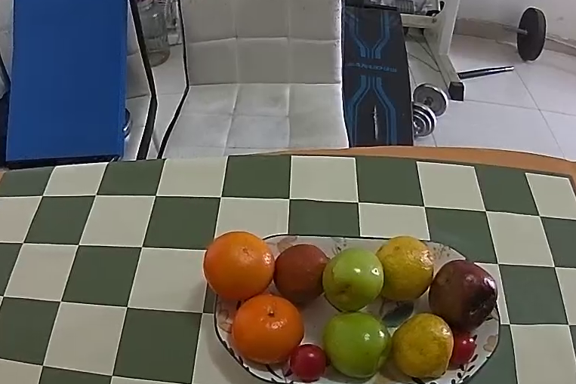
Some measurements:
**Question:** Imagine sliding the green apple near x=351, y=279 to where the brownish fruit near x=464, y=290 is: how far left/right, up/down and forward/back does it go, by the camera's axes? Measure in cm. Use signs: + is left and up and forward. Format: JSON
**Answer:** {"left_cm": -10.6, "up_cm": -1.0, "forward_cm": -0.3}

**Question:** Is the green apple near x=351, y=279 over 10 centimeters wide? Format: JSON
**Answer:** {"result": false}

